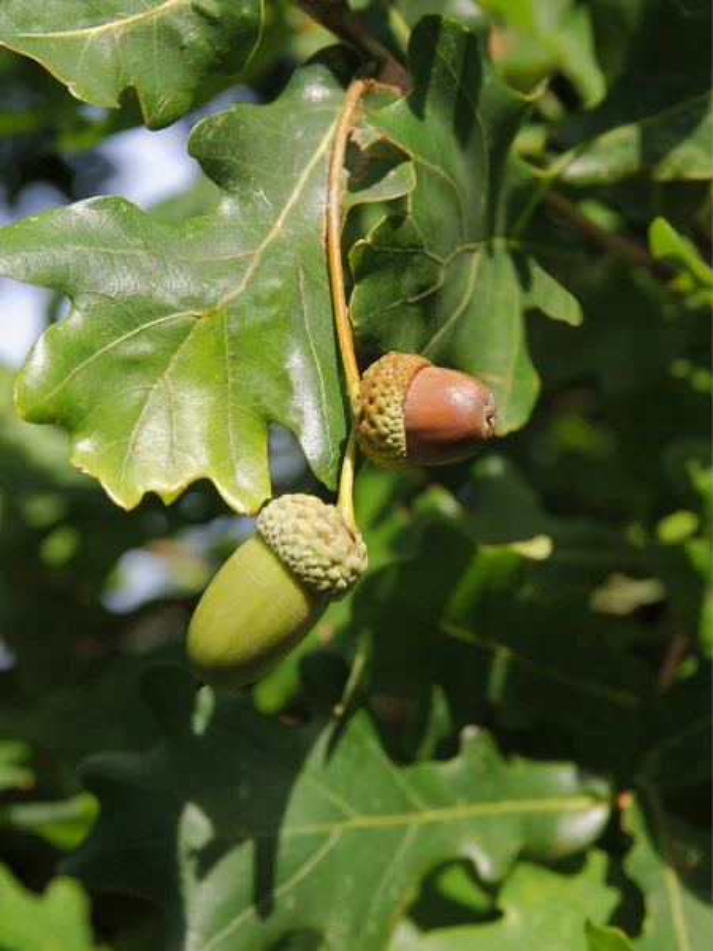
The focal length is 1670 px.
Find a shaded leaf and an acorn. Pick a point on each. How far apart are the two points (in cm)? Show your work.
Shaded leaf: pixel (455, 227), depth: about 26.1 cm
Acorn: pixel (273, 590), depth: about 22.5 cm
Difference across the image: about 6.0 cm
Depth difference = 26.1 - 22.5 = 3.6 cm
Total distance = sqrt(difference across the image^2 + depth difference^2) = sqrt(6.0^2 + 3.6^2) = 7.0 cm
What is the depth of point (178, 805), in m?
0.275
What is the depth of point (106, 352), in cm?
23.2
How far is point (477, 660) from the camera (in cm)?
29.6
